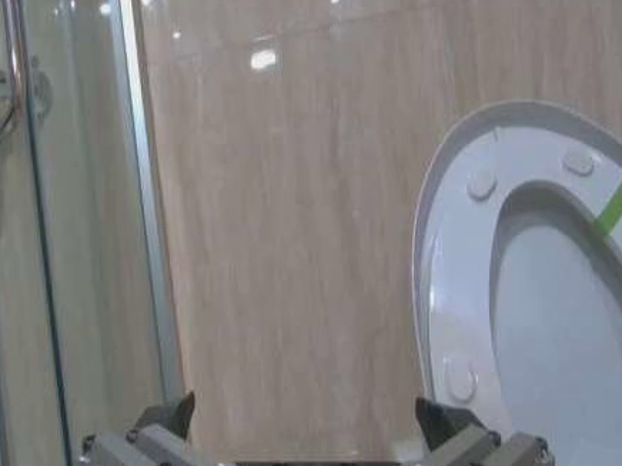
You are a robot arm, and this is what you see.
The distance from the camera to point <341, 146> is 93.4cm.
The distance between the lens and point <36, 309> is 48.6cm.
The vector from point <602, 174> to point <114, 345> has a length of 72.5cm.
